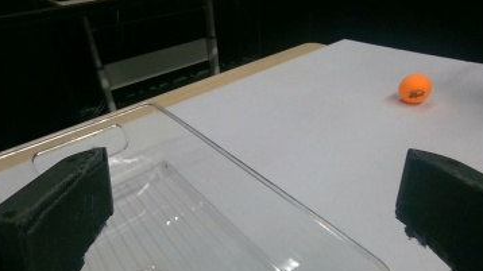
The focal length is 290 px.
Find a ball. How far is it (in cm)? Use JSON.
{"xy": [414, 89], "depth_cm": 39.4}
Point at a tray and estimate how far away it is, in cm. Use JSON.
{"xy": [212, 246], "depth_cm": 23.8}
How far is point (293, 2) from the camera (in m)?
1.362
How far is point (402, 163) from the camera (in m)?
0.308
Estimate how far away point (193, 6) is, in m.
1.861
